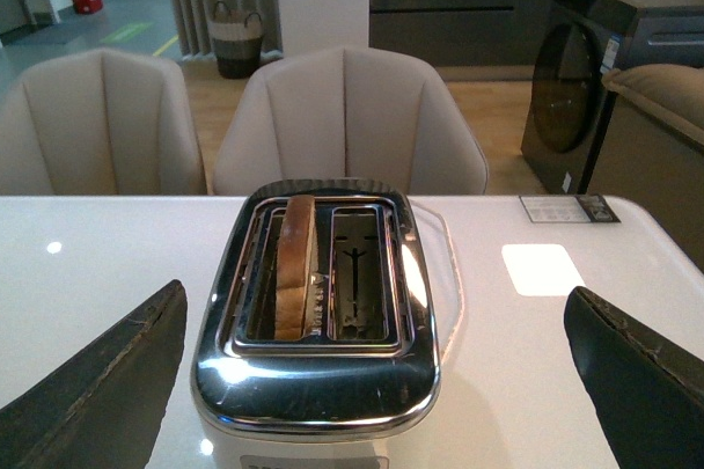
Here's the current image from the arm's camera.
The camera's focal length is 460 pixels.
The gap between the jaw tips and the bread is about 206mm.
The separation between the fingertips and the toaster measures 185mm.
